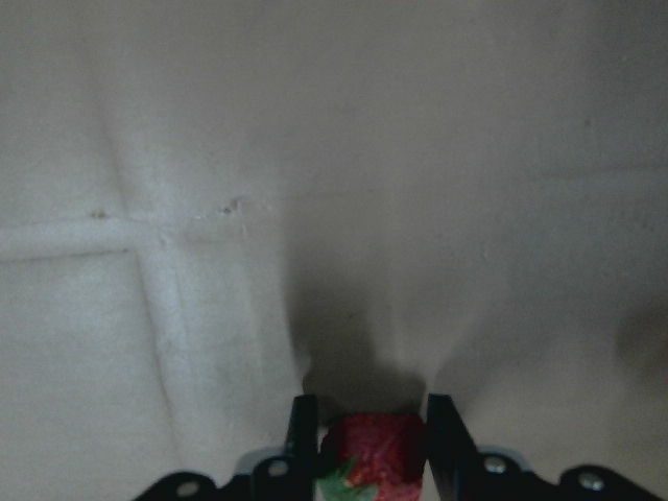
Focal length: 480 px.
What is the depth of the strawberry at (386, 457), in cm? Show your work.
True size: about 2.9 cm
Opposite edges: (323, 457), (424, 457)
Apparent size = 424 - 323 = 101 px
Distance from the camera = focal length * true size / apparent size = 480 * 2.9 / 101 = 13.8 cm
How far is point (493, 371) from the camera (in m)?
0.15
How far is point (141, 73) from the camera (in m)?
0.12
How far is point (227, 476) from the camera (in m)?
0.16
